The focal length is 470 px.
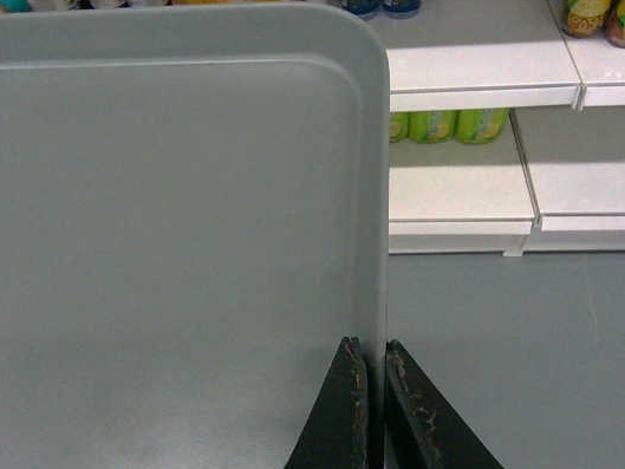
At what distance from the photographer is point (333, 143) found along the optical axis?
0.138m

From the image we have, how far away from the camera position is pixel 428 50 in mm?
799

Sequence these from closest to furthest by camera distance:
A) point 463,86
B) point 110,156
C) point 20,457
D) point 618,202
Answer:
1. point 20,457
2. point 110,156
3. point 463,86
4. point 618,202

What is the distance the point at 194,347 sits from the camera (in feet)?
0.361

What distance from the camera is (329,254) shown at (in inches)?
4.70

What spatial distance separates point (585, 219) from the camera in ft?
2.876

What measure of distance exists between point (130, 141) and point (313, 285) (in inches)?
2.95

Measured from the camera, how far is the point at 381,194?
0.434ft

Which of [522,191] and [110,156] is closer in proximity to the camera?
[110,156]

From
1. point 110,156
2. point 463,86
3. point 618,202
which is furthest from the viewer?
point 618,202

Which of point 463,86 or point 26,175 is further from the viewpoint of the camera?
point 463,86

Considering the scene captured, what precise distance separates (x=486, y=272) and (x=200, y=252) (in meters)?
0.969

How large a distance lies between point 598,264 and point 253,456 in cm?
107.7

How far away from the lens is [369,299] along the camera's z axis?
11.4 cm

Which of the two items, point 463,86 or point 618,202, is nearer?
point 463,86

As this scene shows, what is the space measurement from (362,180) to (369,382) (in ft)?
0.205

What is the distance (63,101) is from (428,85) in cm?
67.4

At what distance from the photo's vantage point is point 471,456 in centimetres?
6.6

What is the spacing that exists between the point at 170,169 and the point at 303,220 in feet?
0.142

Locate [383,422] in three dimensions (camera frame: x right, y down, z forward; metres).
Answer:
(0.013, 0.035, 0.086)

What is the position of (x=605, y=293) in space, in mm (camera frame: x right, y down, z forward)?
(594, 120, 937)

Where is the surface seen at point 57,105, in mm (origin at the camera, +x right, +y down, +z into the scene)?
(-83, -42, 155)

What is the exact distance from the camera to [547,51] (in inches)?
30.03
